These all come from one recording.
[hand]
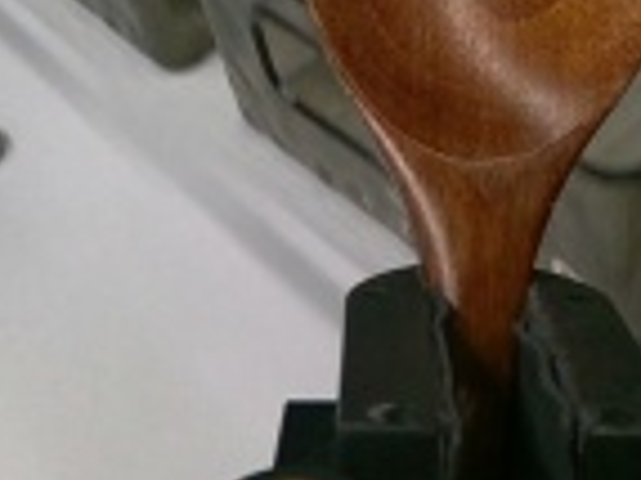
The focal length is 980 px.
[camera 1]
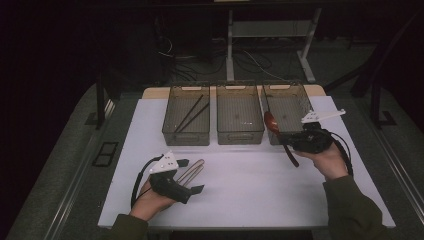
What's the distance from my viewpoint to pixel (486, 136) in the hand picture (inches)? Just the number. 3.3
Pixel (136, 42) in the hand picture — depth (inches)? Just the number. 13.3
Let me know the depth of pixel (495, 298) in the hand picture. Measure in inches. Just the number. 3.6
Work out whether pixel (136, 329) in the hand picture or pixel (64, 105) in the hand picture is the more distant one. pixel (64, 105) in the hand picture
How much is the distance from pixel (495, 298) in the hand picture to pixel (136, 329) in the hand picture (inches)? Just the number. 7.5
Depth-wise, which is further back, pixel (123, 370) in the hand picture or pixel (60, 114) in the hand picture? pixel (60, 114) in the hand picture
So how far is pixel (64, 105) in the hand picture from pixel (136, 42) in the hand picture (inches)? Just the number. 1.3
